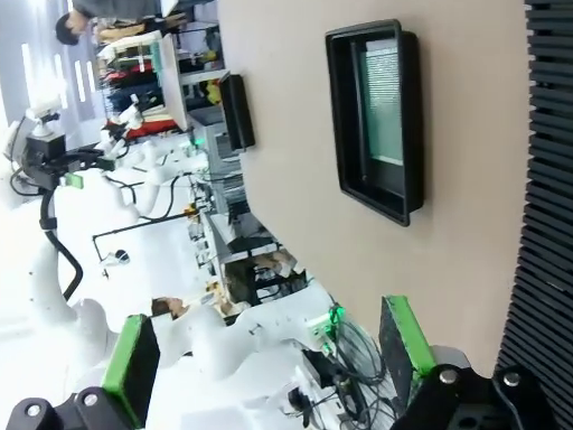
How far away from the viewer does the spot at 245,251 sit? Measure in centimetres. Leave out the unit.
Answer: 281.5
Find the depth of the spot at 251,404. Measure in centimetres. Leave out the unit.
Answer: 136.8
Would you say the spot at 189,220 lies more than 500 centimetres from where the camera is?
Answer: no
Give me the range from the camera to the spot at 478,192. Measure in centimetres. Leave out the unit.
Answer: 30.8
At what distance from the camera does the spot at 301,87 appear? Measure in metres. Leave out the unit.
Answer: 0.595
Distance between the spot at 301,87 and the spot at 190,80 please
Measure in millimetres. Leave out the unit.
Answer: 1998
